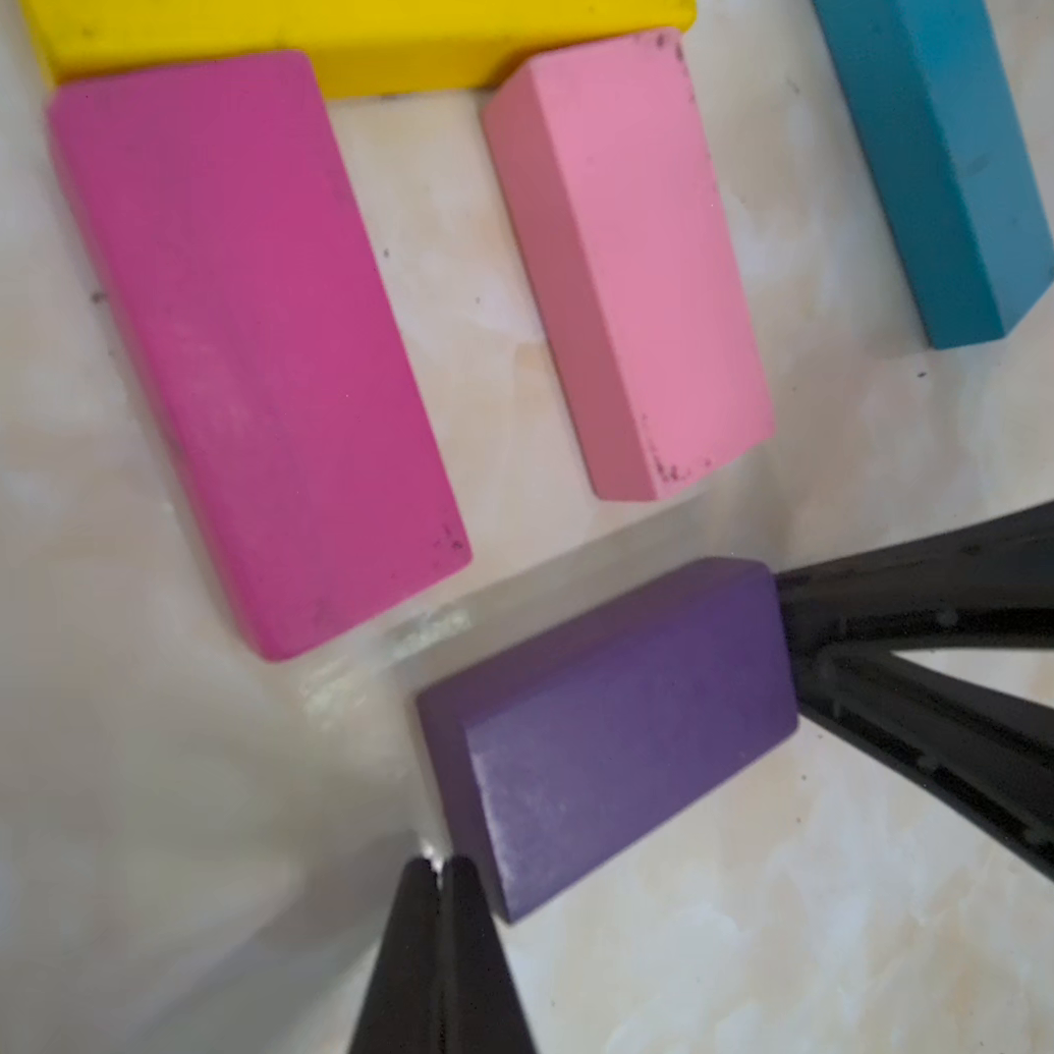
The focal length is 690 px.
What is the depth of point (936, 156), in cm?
13.4
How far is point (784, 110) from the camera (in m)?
0.133
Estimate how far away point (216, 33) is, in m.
0.072
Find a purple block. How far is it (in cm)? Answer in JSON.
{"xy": [585, 733], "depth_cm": 9.2}
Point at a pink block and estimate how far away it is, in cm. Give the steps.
Location: (204, 181)
Edges: (142, 383), (387, 301)
Span in pixels = sqrt((387 - 142)^2 + (383 - 301)^2) = 258 px
True span ≈ 2.8 cm
Depth = focal length * true span / span in pixels = 690 * 2.8 / 258 = 7.5 cm
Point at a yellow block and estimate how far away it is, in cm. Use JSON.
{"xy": [414, 3], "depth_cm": 8.1}
